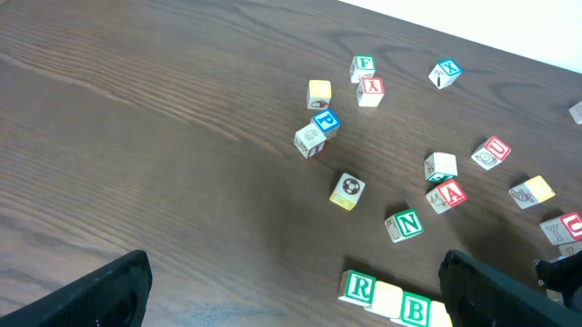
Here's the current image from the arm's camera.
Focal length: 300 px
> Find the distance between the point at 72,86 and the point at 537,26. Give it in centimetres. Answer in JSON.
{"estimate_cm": 73.7}
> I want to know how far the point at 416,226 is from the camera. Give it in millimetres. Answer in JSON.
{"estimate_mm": 342}
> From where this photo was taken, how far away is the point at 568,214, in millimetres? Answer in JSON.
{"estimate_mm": 367}
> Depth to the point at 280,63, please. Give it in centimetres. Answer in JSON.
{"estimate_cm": 47.2}
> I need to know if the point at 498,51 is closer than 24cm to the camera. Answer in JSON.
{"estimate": false}
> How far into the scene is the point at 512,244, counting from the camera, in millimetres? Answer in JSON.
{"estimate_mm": 376}
